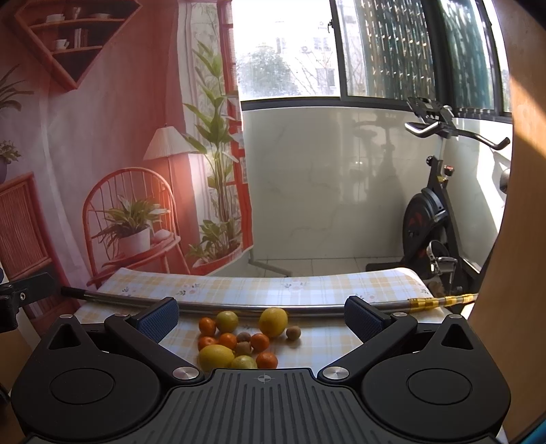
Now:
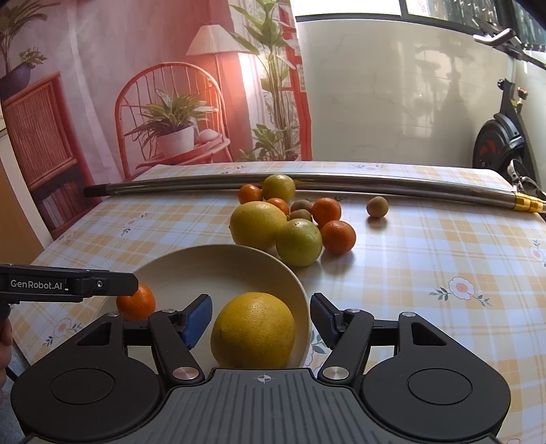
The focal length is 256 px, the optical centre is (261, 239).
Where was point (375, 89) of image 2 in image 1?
[311, 175]
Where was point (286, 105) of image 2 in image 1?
[229, 199]
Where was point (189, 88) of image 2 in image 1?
[145, 193]
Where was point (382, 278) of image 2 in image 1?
hidden
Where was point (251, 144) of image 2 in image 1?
[198, 239]
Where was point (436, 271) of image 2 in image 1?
hidden
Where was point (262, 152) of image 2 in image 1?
[208, 244]
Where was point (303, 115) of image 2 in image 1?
[245, 206]
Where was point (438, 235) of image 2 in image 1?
[336, 350]
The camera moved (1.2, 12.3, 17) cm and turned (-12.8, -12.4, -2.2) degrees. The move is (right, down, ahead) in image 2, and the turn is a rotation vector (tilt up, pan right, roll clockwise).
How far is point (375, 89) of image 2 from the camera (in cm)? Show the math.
Same point in image 1: (311, 175)
Lens distortion: too large to triangulate
Estimated depth: about 108.9 cm
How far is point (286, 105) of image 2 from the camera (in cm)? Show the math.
Same point in image 1: (229, 199)
Lens distortion: too large to triangulate
Estimated depth: about 105.2 cm
